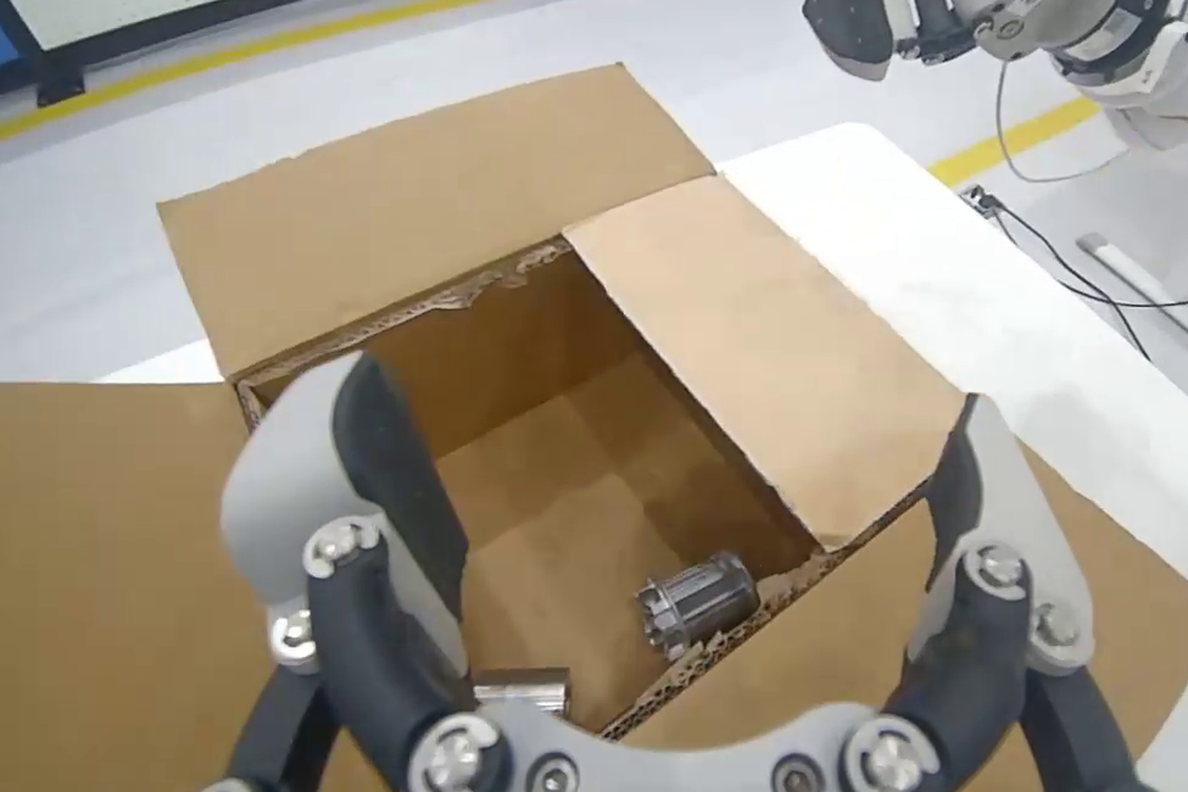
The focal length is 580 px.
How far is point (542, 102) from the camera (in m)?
0.39
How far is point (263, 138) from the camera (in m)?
1.62
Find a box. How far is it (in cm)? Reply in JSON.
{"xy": [639, 384], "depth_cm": 47.3}
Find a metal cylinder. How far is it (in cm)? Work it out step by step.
Location: (714, 594)
Edges: (645, 631), (749, 572)
Span in the image = sqrt((749 - 645)**2 + (631 - 572)**2) = 120 px
True span ~ 7.0 cm
Distance from the camera = focal length * true span / span in the image = 580 * 7.0 / 120 = 33.8 cm
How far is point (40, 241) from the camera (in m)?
1.37
